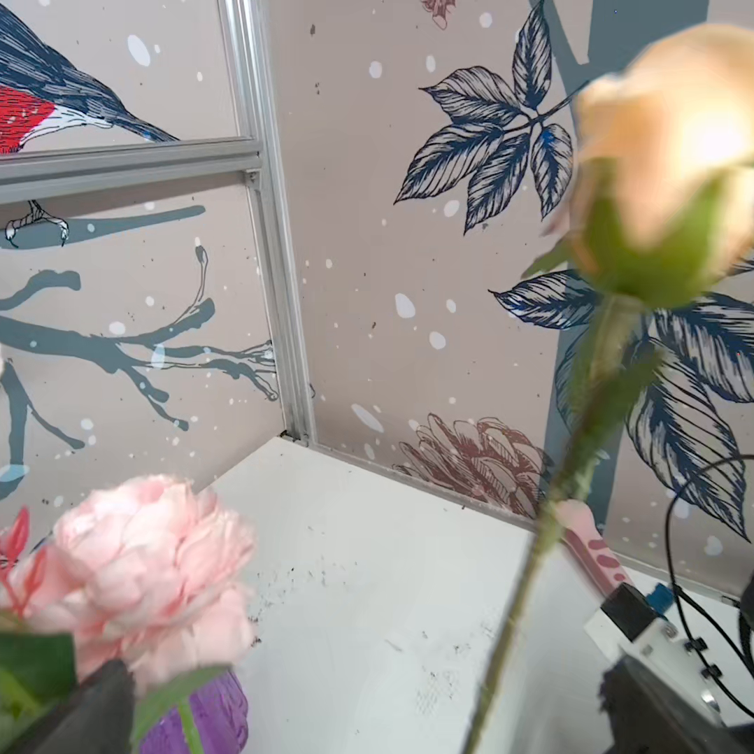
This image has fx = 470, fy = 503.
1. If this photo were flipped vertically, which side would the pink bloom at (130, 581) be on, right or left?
left
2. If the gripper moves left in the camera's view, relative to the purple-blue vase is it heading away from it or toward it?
toward it
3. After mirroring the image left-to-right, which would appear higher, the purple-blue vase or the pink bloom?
the pink bloom
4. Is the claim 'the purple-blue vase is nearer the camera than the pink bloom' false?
yes
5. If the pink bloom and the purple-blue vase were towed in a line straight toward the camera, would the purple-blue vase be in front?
no
